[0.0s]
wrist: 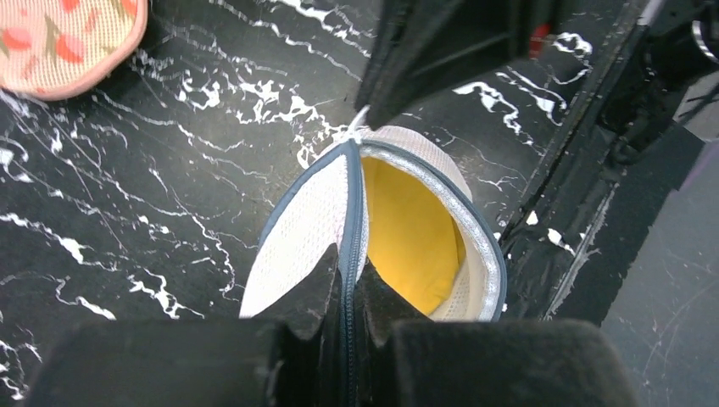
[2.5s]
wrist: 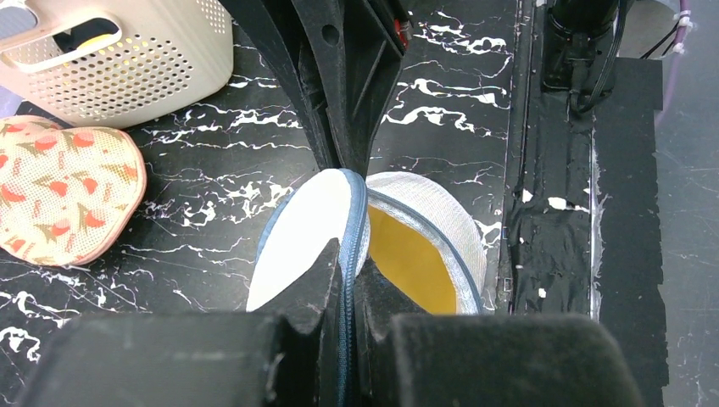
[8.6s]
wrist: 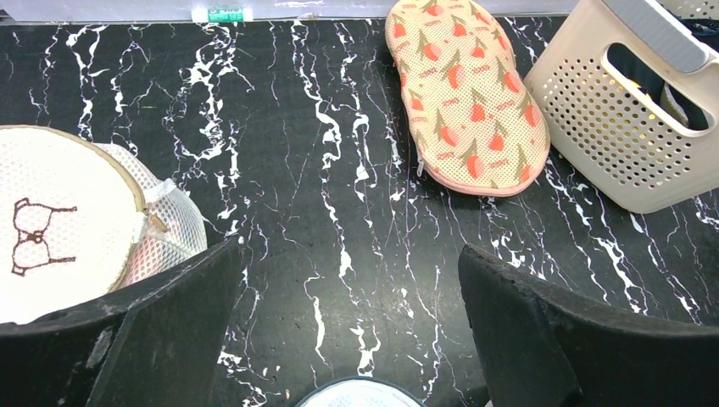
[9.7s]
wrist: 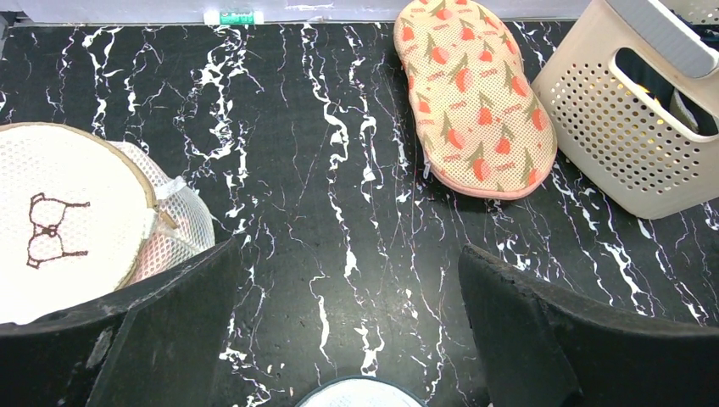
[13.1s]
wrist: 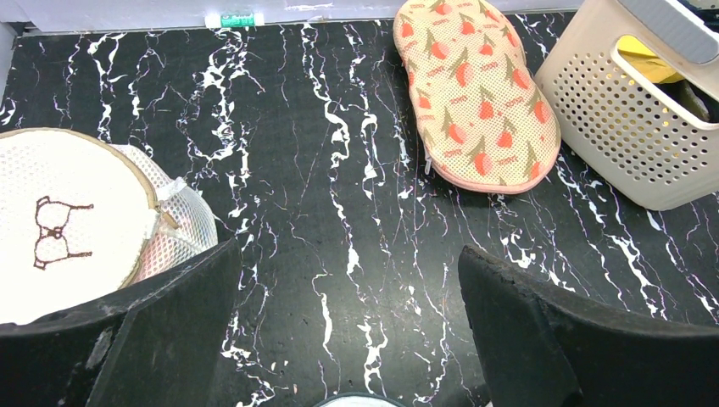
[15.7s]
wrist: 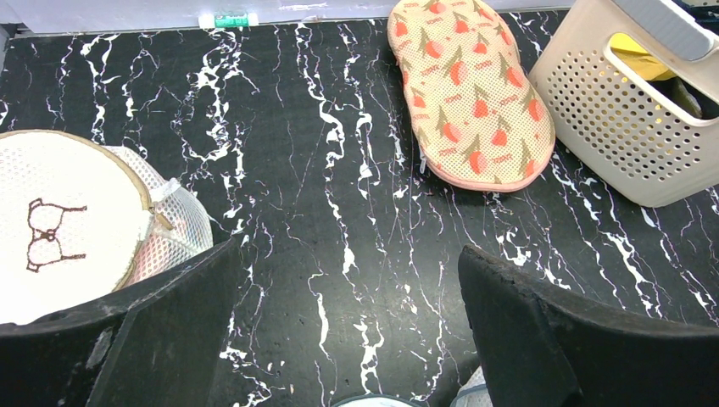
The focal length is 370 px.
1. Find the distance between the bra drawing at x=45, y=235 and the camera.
27.3cm.
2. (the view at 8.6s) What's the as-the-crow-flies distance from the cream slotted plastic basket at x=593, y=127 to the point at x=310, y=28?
38.3cm.
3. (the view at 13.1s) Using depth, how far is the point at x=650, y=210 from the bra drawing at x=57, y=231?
61.4cm.
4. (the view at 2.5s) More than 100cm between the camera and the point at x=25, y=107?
No.
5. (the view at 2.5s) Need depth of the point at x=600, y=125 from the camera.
37.0cm.
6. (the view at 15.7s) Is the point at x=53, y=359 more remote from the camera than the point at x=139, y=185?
No.
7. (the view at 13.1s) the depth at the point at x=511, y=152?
40.8cm.
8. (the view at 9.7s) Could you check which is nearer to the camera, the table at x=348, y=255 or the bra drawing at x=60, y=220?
The bra drawing.
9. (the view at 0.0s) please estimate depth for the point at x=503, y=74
38.1cm.
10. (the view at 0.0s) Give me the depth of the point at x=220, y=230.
34.7cm.
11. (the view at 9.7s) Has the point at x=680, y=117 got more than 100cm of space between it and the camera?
No.
